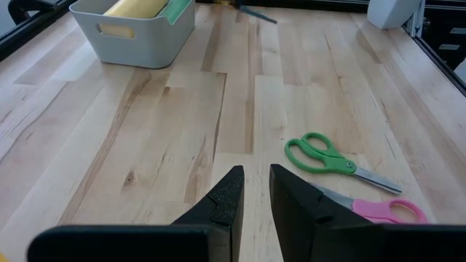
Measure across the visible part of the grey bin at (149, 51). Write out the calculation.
True span ≈ 16.6 cm
Edges: (84, 34), (189, 34)
Span in the image = 189 − 84 = 105 px
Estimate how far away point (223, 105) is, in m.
0.322
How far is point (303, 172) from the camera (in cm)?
25.6
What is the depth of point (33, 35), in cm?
42.6
